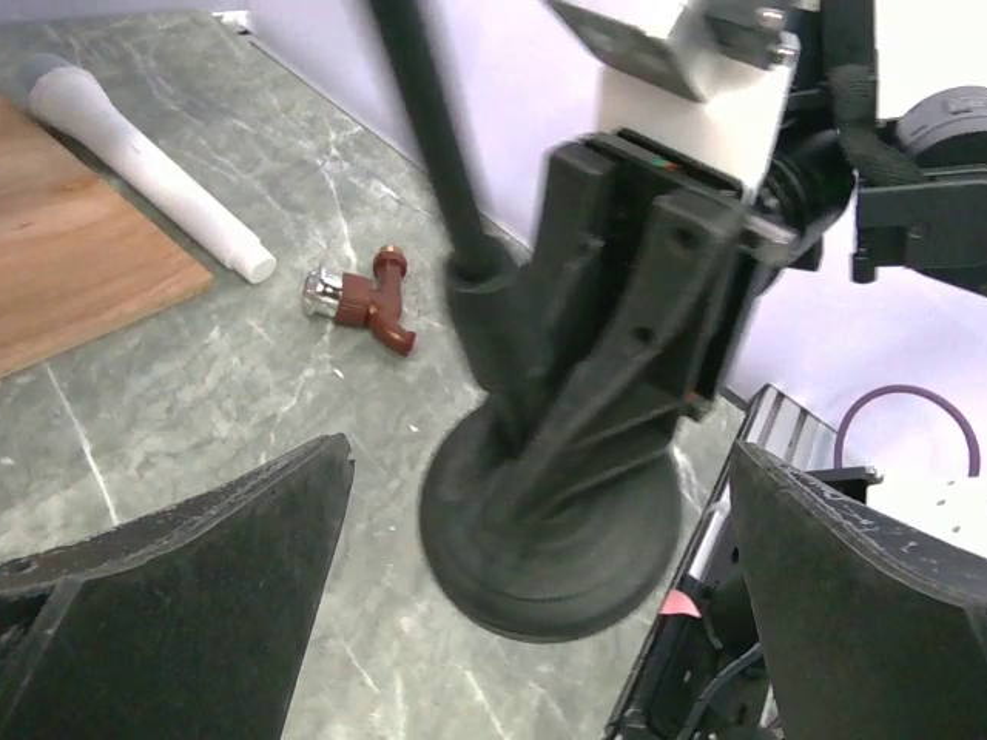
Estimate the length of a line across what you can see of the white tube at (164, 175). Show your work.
Real size ~ 23.6 cm
Edges: (24, 64), (275, 263)
Apparent size = sqrt((275 - 24)**2 + (263 - 64)**2) = 320 px
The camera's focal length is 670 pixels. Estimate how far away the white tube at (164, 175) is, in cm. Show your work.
Distance = focal length * real size / apparent size = 670 * 23.6 / 320 = 49.4 cm
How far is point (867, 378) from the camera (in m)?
0.640
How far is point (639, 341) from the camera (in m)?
0.204
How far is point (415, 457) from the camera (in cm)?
45.5
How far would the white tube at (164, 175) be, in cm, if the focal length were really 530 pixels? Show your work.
Distance = focal length * real size / apparent size = 530 * 23.6 / 320 = 39.1 cm
